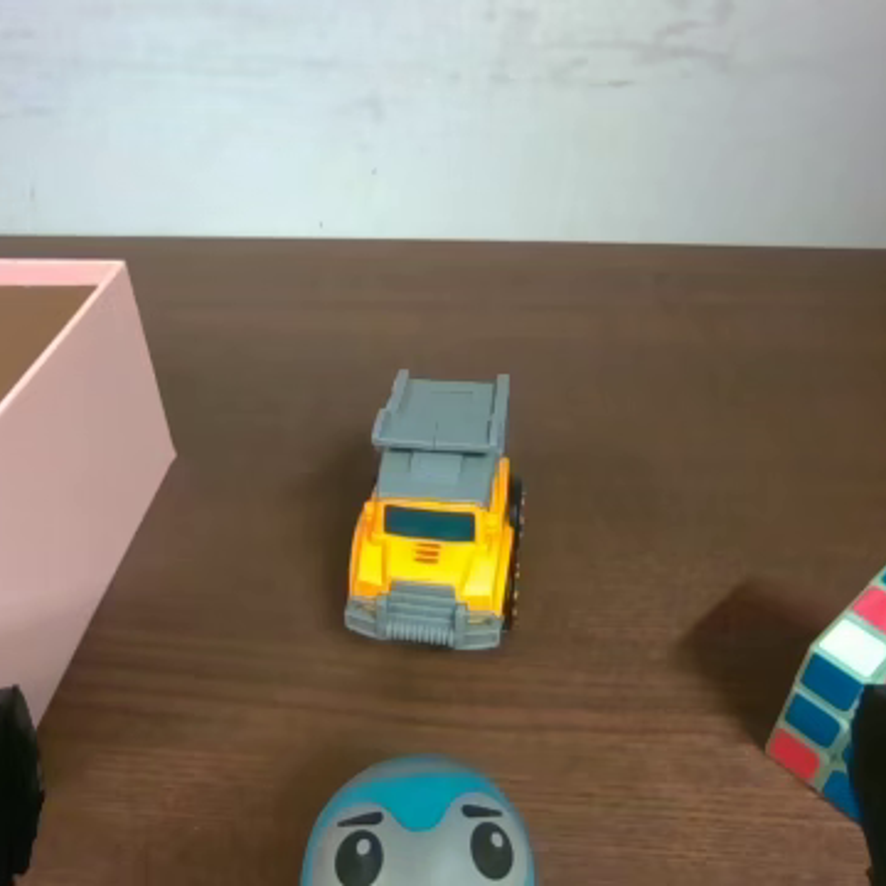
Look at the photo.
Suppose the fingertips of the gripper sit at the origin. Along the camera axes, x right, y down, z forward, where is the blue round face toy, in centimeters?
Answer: -0.1, 5.5, 9.1
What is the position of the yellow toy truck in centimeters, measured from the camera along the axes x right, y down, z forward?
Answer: 0.4, 4.3, 27.5
